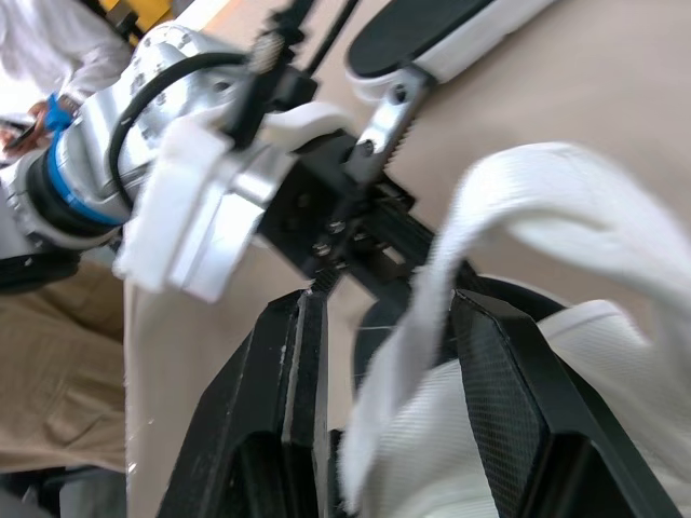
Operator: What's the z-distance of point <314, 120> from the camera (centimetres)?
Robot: Somewhere near 15.0 centimetres.
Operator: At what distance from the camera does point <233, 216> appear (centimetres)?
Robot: I'd estimate 10.0 centimetres.
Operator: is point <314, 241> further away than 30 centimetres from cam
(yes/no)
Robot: No.
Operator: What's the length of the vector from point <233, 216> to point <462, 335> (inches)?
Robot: They're about 2.3 inches apart.
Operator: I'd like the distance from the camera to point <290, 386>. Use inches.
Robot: About 2.5 inches from the camera.
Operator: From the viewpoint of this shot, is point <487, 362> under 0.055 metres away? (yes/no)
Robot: No.
